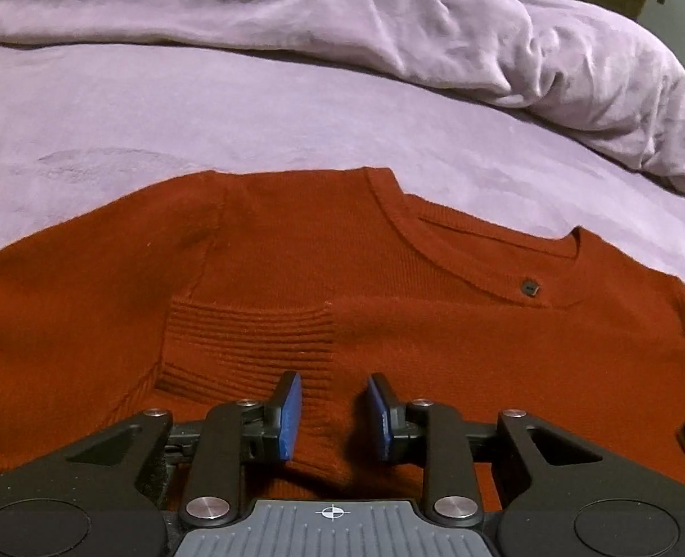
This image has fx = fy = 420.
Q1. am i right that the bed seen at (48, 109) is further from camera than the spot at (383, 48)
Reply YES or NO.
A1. NO.

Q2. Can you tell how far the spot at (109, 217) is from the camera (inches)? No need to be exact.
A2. 7 inches.

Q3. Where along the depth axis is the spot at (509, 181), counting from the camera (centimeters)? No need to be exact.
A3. 36 centimeters.

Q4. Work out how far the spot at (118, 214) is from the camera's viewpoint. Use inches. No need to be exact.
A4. 8 inches.

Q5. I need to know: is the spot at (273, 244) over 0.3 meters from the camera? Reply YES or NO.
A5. NO.

